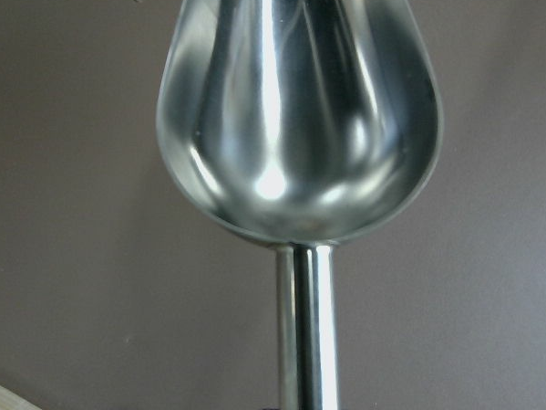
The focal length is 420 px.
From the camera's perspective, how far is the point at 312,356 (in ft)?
0.353

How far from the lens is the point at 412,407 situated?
10.57 inches

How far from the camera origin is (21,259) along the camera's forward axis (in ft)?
0.891

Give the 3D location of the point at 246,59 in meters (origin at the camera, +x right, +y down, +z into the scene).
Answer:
(-0.012, -0.065, 0.188)

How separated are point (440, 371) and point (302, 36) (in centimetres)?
22.0

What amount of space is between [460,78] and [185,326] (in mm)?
243

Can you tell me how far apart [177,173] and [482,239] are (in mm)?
206

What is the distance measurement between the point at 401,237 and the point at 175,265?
14.8cm

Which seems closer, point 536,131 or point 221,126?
point 221,126

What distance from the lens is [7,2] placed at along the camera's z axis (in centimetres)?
28.2

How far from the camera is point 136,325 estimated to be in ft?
0.885

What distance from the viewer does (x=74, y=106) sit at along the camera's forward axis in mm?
278

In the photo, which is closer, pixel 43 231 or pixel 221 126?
pixel 221 126

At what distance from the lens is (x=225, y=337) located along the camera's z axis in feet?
0.886

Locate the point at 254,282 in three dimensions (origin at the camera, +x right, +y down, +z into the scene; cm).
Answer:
(-1.2, 5.0, 27.2)

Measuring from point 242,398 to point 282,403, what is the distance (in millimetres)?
179

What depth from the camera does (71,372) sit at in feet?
0.879

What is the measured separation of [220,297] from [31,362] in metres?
0.128

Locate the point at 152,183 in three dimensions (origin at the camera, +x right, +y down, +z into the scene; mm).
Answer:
(-79, -14, 276)

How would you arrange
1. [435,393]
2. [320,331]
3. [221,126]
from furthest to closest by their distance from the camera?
1. [435,393]
2. [221,126]
3. [320,331]

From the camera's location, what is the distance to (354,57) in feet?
0.632

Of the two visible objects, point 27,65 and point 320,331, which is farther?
point 27,65

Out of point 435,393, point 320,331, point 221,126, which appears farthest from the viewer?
point 435,393
